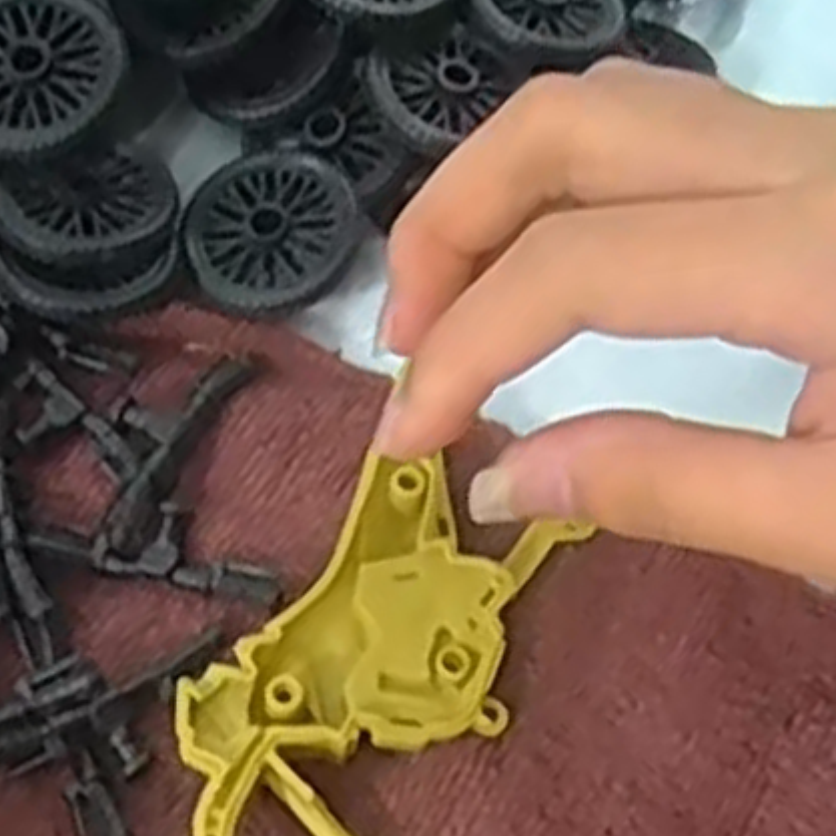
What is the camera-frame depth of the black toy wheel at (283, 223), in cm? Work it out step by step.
Edges: (182, 233), (362, 233)
Physical span across the line of sight ≈ 3.8 cm
Span in pixels = 362 − 182 = 180 px
Focal length ≈ 1400 px
Depth = focal length × physical span ÷ span in pixels = 1400 × 3.8 ÷ 180 = 29.6 cm
